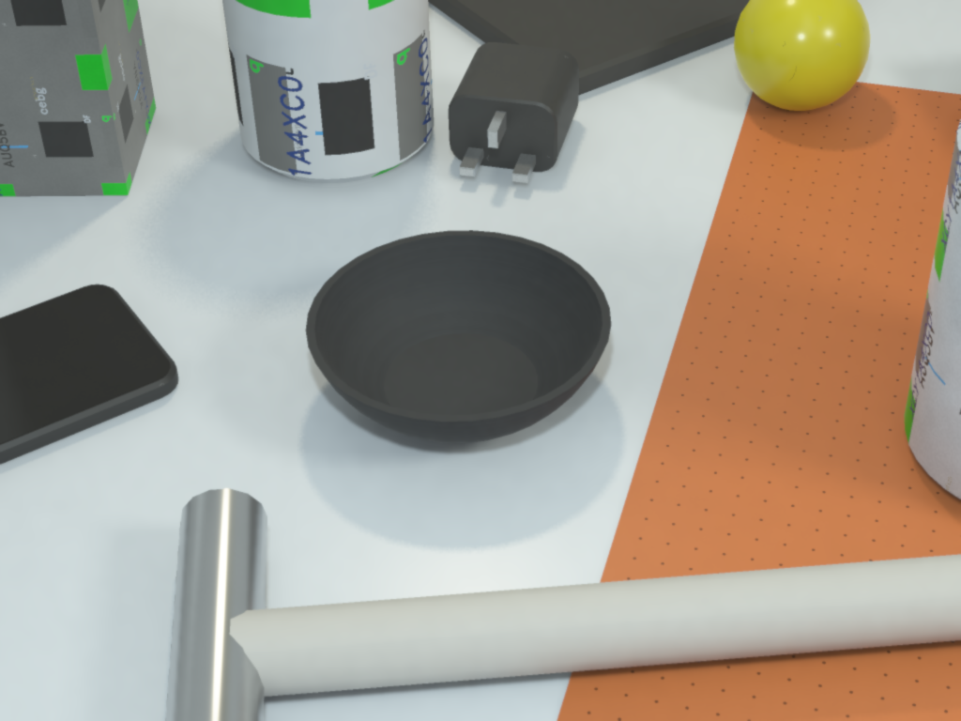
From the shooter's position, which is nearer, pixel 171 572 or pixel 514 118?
pixel 171 572

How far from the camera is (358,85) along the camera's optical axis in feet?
2.141

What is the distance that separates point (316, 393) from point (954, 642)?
0.752 feet

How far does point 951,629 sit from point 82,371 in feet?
0.995

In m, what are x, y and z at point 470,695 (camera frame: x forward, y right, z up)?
(0.482, -0.003, -0.097)

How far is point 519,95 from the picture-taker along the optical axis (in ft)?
2.201

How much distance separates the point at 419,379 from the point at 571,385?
6.9 centimetres

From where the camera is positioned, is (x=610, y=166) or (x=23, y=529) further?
(x=610, y=166)

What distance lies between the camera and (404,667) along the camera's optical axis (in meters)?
0.469

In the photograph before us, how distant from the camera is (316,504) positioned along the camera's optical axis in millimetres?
543

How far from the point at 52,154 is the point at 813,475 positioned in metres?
0.329

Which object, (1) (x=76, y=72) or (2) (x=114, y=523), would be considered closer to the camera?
(2) (x=114, y=523)

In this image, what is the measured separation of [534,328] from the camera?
59.5 cm

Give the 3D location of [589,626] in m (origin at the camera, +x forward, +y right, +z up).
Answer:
(0.471, 0.031, -0.075)

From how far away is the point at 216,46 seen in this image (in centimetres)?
77.5

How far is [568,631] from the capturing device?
47.0 centimetres

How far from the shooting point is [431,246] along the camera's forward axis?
0.602 meters

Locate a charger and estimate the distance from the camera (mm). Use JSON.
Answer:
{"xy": [513, 109], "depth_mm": 671}
